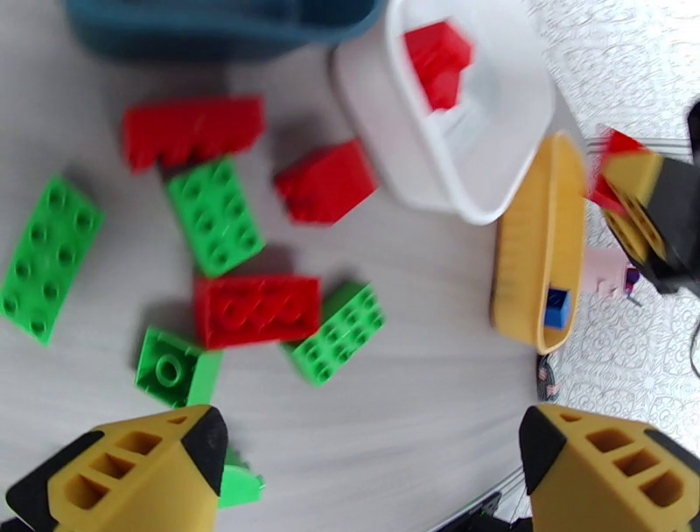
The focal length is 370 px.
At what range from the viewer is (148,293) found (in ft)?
0.499

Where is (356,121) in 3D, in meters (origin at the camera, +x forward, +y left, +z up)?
(0.233, 0.003, 0.090)

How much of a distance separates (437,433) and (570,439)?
1.002ft

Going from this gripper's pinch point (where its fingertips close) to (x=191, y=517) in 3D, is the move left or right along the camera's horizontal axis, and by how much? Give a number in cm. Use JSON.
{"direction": "left", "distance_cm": 4.5}

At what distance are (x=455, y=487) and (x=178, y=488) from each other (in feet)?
1.456

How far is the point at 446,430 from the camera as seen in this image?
350 mm

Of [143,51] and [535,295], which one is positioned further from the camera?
[535,295]

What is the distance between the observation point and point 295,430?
0.715 feet

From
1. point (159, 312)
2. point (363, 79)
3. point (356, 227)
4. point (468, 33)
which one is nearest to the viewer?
point (159, 312)

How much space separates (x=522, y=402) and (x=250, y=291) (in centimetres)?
51.4

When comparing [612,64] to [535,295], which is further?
[612,64]

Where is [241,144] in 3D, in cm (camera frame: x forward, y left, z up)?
(15.4, 5.4, 5.1)

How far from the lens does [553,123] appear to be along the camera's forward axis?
52.6 cm

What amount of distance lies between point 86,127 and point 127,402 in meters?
0.133

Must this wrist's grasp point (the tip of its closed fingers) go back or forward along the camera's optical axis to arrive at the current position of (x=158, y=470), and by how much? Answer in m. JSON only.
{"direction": "back", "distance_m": 0.033}

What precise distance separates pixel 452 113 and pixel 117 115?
267 mm

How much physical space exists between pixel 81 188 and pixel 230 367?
0.399ft

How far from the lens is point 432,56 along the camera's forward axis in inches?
8.13

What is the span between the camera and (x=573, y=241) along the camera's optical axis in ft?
1.424

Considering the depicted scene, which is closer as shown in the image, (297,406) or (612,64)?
(297,406)

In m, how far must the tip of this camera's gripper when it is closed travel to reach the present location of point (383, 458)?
0.231

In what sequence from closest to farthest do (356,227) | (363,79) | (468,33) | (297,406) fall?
(363,79) → (297,406) → (356,227) → (468,33)

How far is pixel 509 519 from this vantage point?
2.069 ft

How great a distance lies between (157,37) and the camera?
0.100 metres

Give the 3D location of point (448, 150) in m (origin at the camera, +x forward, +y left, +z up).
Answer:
(0.300, -0.075, 0.091)

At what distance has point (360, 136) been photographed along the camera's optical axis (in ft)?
0.775

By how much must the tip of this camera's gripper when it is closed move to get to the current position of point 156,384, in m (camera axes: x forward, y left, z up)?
(0.056, 0.099, -0.012)
